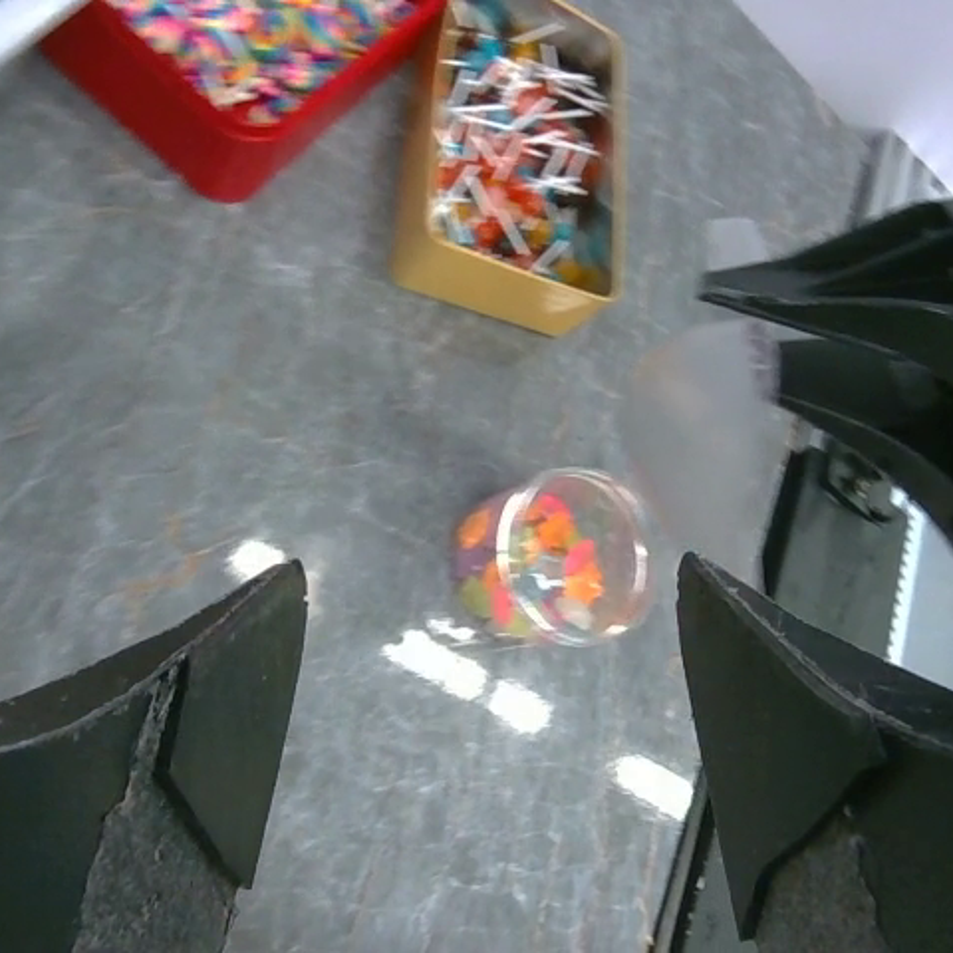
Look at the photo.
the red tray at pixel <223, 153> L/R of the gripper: left
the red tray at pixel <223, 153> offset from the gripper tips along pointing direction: 9.6 in
